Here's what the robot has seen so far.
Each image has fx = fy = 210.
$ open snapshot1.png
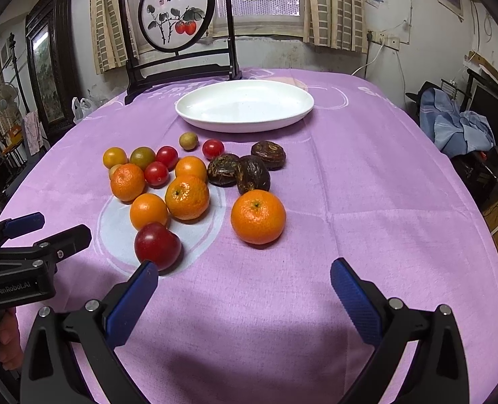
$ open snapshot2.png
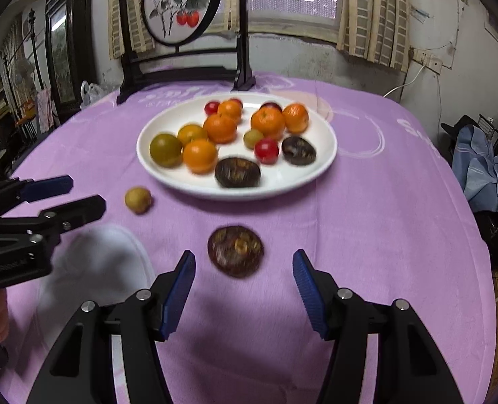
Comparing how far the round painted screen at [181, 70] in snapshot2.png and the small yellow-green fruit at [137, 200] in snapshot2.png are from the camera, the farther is the round painted screen.
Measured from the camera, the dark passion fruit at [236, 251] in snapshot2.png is fifteen centimetres away.
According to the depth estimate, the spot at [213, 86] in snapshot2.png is forty-four centimetres from the camera.
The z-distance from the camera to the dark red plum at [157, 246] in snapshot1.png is fourteen centimetres.
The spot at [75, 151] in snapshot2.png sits twenty-eight centimetres from the camera.
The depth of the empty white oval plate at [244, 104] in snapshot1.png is thirty-eight centimetres.
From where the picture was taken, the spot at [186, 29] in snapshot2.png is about thirty-three centimetres away.
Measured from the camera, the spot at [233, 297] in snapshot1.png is fourteen centimetres away.
